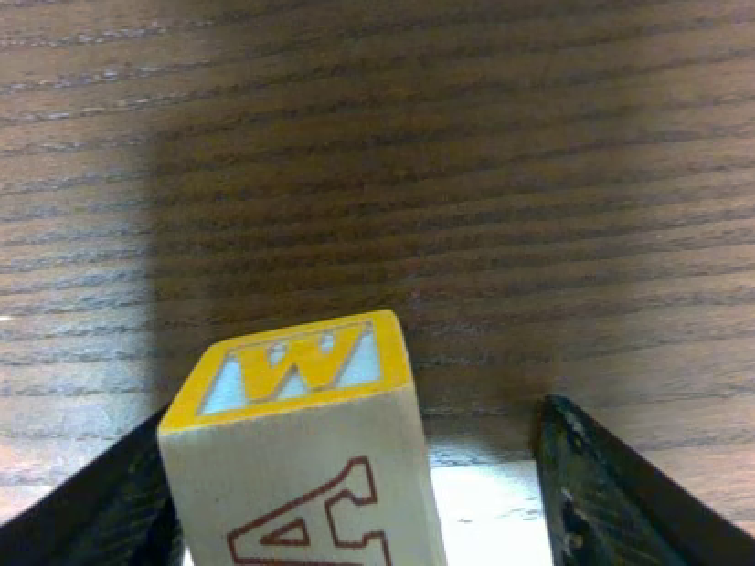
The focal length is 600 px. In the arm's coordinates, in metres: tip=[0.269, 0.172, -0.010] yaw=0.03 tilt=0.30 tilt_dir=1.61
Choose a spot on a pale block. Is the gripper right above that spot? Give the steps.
Pale block: at (291, 429)
Going straight down, the gripper lands at: (355, 451)
Error right in the image ~ -0.007 m
Error up in the image ~ 0.017 m
Image right, in the arm's axes = (cos(yaw), sin(yaw)) = (cos(0.03), sin(0.03)) = (1.000, 0.030)
Image up, in the arm's axes = (-sin(yaw), cos(yaw)) = (-0.030, 1.000)
Move = error right * image right + error up * image up = -0.007 * (1.000, 0.030) + 0.017 * (-0.030, 1.000) = (-0.008, 0.017) m
Goal = tip + move = (0.269, 0.172) + (-0.008, 0.017) = (0.261, 0.189) m
Length of the move = sqrt((-0.008)**2 + 0.017**2) = 0.019 m
Lined up (within 0.02 m)? 0.019 < 0.02, so yes
